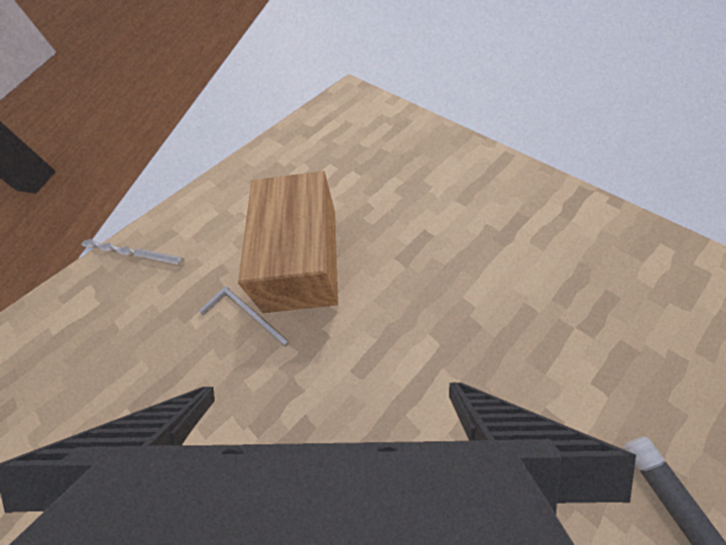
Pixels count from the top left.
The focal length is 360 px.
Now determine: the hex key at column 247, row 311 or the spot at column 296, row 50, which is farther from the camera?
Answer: spot at column 296, row 50
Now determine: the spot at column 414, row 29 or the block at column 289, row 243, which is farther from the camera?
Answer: spot at column 414, row 29
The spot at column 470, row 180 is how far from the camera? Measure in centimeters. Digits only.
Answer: 23.7
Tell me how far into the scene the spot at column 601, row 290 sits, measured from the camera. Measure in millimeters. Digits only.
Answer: 187
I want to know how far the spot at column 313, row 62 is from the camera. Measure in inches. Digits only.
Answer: 13.1
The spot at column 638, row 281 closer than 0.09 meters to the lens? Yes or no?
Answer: no
